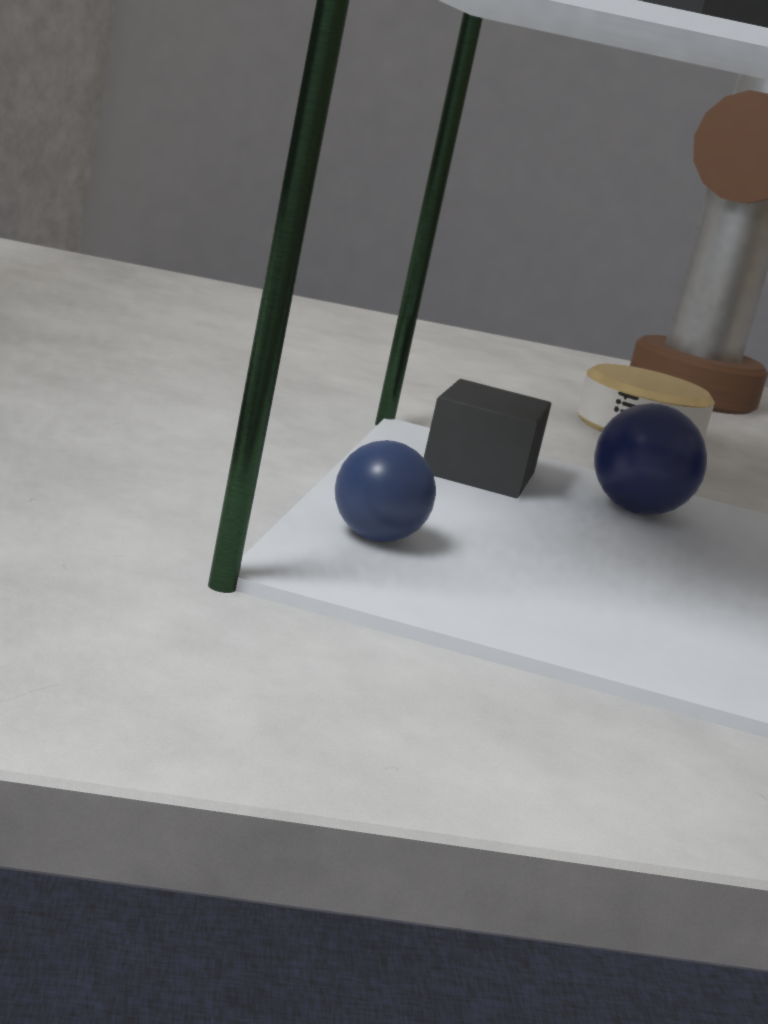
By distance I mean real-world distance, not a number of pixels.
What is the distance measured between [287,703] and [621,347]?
3.807 metres

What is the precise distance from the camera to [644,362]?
1106mm

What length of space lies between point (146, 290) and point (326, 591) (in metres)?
0.577

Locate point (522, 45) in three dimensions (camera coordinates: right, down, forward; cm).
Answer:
(39.3, -132.3, 417.5)

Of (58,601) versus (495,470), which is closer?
(58,601)

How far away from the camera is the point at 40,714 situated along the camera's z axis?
428 millimetres

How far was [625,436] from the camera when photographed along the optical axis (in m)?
0.728

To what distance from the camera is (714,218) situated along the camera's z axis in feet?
3.536

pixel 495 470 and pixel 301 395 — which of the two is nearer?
pixel 495 470

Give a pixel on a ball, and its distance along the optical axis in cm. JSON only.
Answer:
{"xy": [385, 491], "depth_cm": 60.0}

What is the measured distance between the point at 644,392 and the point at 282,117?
3.886 metres

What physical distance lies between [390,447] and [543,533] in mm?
111

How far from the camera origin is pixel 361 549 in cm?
61.0

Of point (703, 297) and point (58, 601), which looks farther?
point (703, 297)

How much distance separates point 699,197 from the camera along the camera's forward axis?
13.108 ft

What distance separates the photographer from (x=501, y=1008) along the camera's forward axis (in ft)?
6.298

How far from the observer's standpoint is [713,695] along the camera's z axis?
1.764ft

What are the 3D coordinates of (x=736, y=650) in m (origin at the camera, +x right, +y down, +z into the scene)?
(0.141, 0.055, 0.589)
